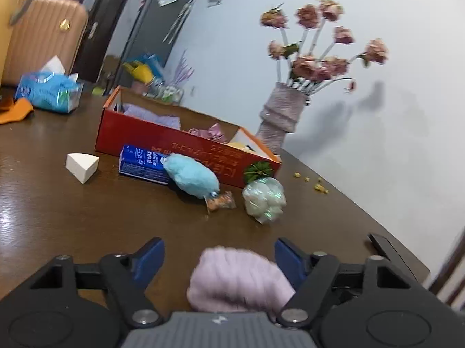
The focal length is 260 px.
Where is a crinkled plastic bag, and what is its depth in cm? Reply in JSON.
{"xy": [265, 199], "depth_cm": 36.2}
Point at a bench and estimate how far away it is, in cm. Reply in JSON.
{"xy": [34, 197], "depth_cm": 21.1}
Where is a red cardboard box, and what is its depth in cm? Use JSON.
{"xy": [184, 143], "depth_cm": 39.1}
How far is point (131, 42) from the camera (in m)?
2.58
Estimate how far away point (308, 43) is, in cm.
102.4
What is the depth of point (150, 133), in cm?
36.6
